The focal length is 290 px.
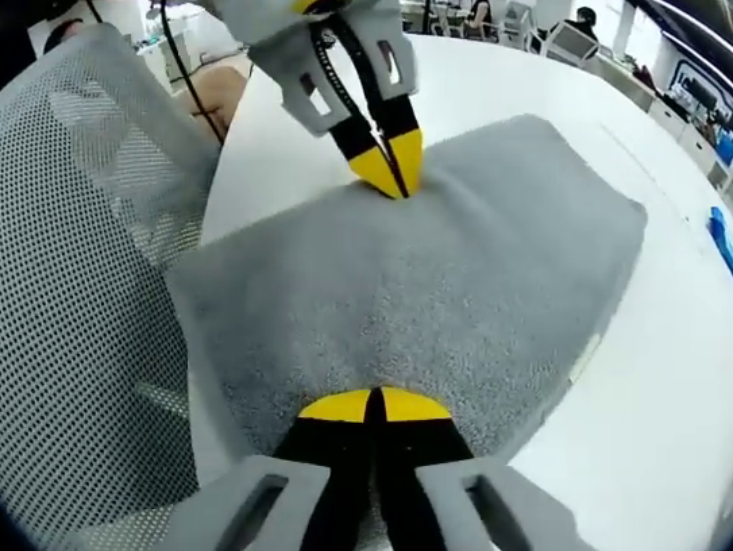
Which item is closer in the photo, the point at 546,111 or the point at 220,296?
the point at 220,296

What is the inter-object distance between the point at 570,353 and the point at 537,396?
1.35 inches

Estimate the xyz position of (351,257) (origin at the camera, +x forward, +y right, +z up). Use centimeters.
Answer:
(15.2, -0.8, 1.0)

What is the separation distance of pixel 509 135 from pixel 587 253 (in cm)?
14.2

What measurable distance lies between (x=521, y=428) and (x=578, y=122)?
44.1cm

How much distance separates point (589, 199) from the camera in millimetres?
184

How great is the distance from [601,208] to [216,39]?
15.881 feet

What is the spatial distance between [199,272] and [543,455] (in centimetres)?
21.6

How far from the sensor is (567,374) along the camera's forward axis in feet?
0.393

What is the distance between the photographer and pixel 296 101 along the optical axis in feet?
0.416

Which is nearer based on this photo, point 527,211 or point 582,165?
point 527,211

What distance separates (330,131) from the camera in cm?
14.3

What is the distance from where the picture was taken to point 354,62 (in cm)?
12.5

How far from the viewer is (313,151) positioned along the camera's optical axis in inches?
8.76

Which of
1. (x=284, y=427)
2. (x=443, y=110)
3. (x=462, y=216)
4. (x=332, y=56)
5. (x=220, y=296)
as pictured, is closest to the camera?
(x=284, y=427)

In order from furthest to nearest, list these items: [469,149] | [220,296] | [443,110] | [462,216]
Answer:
[443,110] → [469,149] → [462,216] → [220,296]

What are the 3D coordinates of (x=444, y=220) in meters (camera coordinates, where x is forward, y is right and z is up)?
(0.166, 0.047, 0.033)

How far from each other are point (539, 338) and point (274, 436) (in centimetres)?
14.0

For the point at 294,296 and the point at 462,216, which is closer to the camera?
the point at 294,296

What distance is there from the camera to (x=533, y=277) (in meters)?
0.147

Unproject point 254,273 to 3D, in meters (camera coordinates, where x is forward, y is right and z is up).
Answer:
(0.147, -0.061, 0.001)

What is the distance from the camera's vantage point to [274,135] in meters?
0.241

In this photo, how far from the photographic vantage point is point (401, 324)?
13.4 cm
